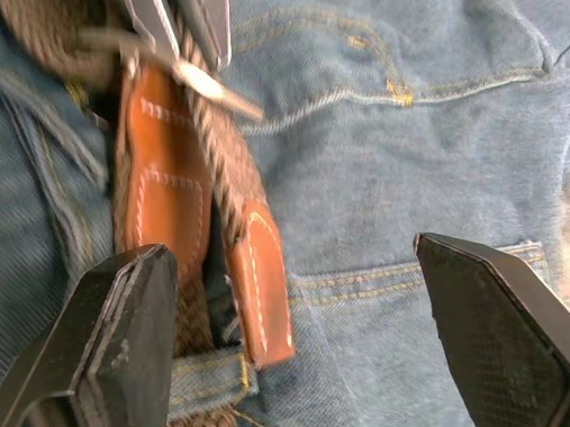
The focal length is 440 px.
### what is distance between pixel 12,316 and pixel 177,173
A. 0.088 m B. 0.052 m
B

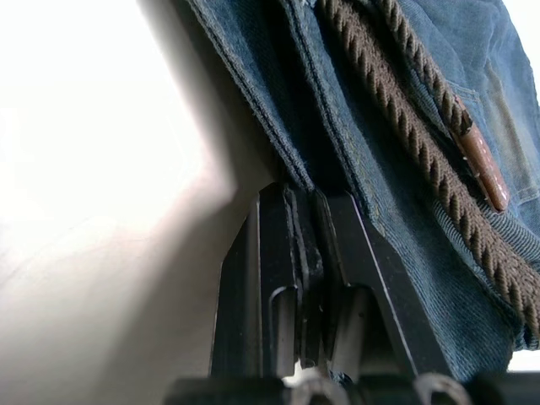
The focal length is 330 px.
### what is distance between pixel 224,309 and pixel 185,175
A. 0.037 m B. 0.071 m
A

